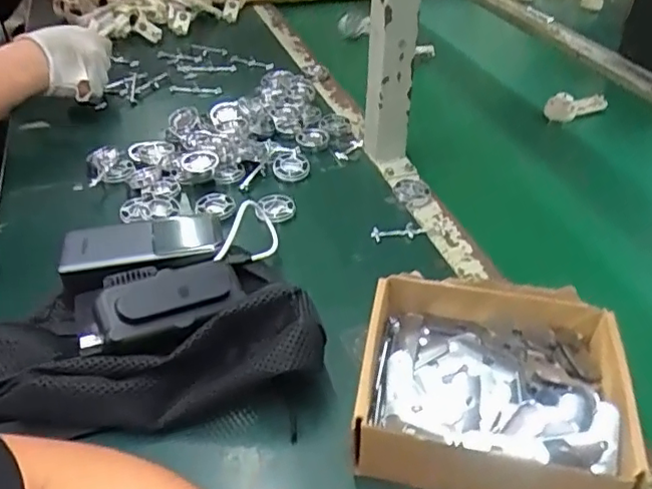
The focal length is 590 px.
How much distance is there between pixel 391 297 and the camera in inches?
18.26

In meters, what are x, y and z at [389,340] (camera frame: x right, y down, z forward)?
(0.047, 0.071, 0.439)

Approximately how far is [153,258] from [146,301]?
0.229 feet

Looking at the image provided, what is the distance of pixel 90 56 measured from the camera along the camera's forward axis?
28.33 inches

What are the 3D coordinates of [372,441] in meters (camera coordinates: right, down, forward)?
(0.028, 0.120, 0.360)

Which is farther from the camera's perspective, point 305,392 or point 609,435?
point 305,392

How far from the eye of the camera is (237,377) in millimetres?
405

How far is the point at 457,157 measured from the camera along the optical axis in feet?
2.638

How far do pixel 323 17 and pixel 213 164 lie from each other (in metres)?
0.550

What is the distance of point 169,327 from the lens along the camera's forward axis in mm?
417

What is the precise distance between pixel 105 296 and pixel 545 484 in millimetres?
307

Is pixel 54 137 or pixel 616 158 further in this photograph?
pixel 616 158

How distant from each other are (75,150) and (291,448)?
490mm

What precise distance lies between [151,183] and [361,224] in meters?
0.224

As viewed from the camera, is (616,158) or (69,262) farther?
(616,158)

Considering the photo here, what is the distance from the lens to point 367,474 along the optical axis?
0.381 metres

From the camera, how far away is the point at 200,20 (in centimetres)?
107.5

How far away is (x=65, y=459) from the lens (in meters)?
0.296

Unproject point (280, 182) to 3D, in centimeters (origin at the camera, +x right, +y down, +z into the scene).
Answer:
(-4.9, -6.7, 64.2)

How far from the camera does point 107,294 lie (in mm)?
413

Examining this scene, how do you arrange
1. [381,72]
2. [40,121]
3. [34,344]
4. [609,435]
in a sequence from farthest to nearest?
1. [40,121]
2. [381,72]
3. [34,344]
4. [609,435]

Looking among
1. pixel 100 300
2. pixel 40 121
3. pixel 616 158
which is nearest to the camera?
pixel 100 300

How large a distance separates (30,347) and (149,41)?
628mm
